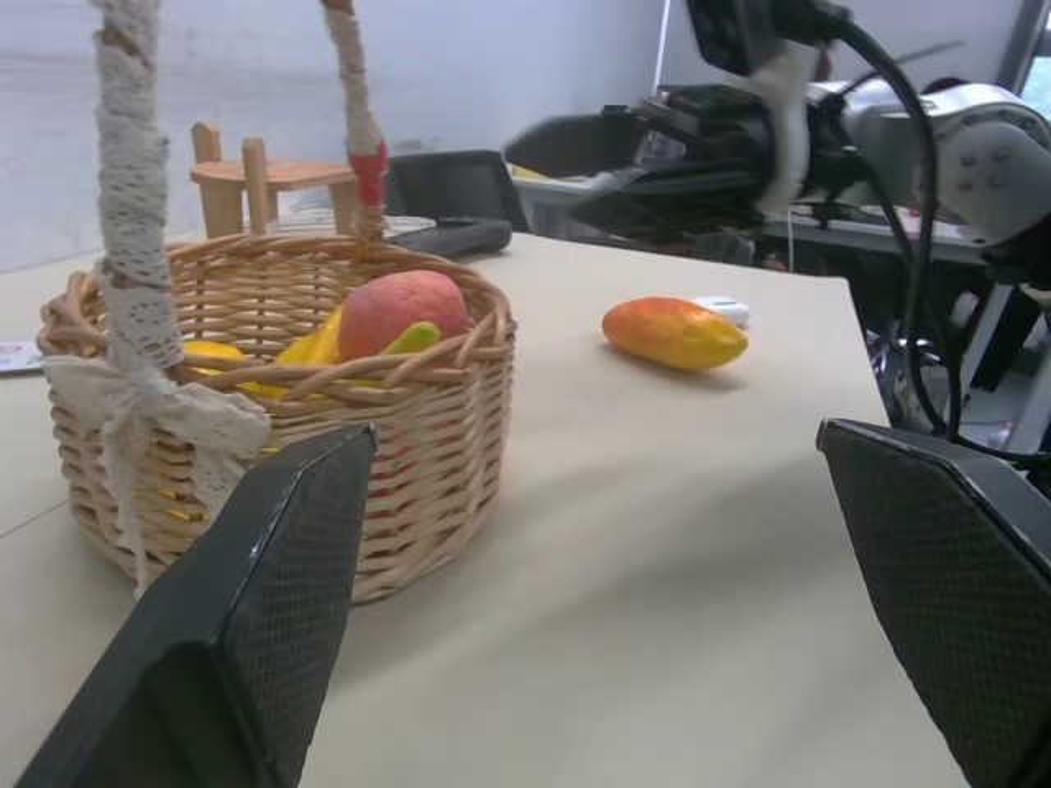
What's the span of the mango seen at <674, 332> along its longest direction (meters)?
Somewhere around 0.109 m.
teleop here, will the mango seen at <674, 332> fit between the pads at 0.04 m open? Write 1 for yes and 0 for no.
0
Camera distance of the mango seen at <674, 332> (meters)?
0.485 m from the camera.
